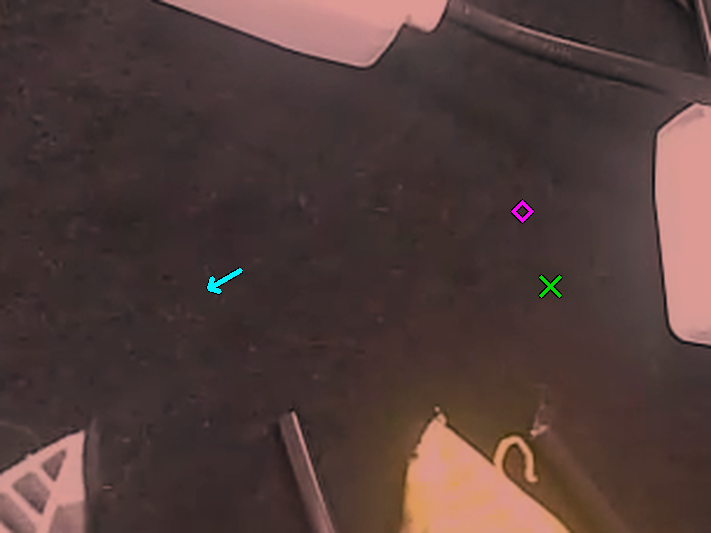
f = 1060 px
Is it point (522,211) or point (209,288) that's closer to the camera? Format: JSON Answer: {"estimate": "point (209,288)"}
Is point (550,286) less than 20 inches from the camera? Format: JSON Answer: {"estimate": true}
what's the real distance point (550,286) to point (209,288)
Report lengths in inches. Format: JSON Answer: {"estimate_in": 2.8}
